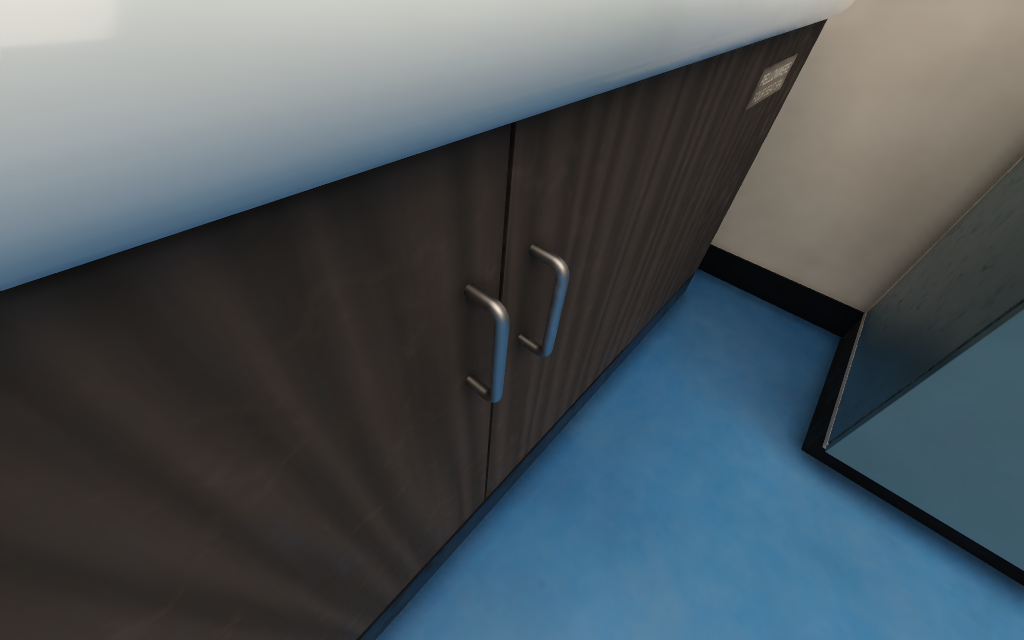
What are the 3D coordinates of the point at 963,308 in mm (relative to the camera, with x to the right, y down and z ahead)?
(761, -19, 662)

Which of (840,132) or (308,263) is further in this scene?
(840,132)

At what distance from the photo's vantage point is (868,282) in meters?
1.121

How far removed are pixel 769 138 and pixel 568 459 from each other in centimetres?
104.2

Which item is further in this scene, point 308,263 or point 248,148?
point 308,263

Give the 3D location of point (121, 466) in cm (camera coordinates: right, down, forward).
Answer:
(-17.1, 6.4, 17.2)

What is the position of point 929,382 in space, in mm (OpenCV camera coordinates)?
(677, 101, 636)

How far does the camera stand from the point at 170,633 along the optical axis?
253 mm

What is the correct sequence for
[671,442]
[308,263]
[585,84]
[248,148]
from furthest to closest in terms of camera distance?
[671,442], [585,84], [308,263], [248,148]

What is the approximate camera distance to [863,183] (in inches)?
40.23

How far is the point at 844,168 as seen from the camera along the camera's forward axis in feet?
3.385

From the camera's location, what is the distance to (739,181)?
1008 millimetres

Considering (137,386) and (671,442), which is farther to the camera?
(671,442)

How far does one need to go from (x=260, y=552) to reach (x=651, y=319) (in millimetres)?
1000

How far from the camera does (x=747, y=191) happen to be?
3.963ft

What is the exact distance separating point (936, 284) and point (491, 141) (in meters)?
1.071

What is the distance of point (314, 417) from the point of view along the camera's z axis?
0.251m

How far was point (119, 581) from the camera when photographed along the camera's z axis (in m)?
0.203

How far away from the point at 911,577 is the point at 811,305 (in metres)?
0.747

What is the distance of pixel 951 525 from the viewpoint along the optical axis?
0.725 m

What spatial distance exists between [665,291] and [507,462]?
615mm

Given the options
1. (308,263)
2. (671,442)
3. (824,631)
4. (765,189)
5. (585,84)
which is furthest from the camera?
(765,189)

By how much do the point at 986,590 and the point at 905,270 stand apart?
732mm
